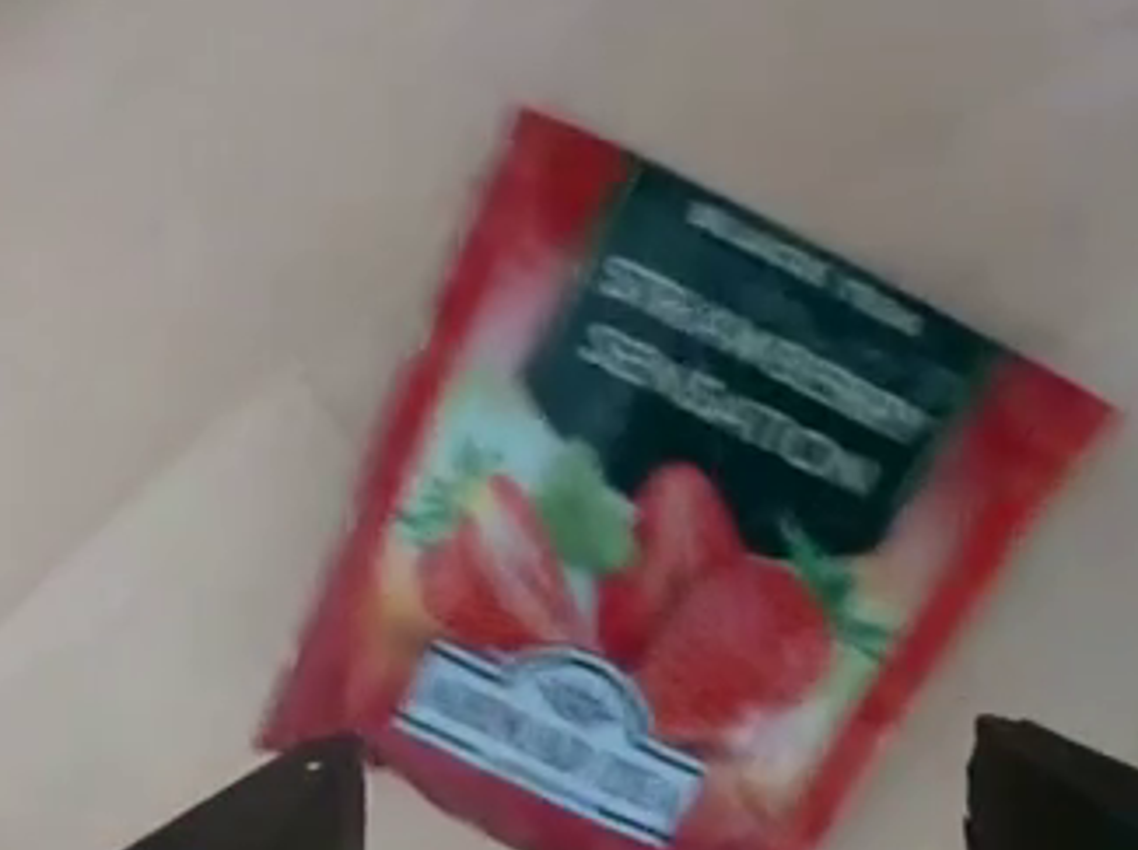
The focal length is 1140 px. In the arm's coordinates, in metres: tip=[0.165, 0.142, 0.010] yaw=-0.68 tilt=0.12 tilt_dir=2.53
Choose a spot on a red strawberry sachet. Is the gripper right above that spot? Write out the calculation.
Red strawberry sachet: at (719, 463)
Where the gripper would land: (661, 694)
Error right in the picture ≈ 0.004 m
Error up in the picture ≈ 0.025 m
Picture right, in the arm's axes = (cos(yaw), sin(yaw)) = (cos(-0.68), sin(-0.68)) = (0.778, -0.629)
Picture up, in the arm's axes = (-sin(yaw), cos(yaw)) = (0.629, 0.778)
Move = error right × picture right + error up × picture up = 0.004 × (0.778, -0.629) + 0.025 × (0.629, 0.778) = (0.019, 0.017) m
New position = tip + move = (0.165, 0.142) + (0.019, 0.017) = (0.184, 0.159) m
Distance to move = √(0.019² + 0.017²) = 0.025 m
Lined up (within 0.02 m)? 0.025 ≥ 0.02, so no
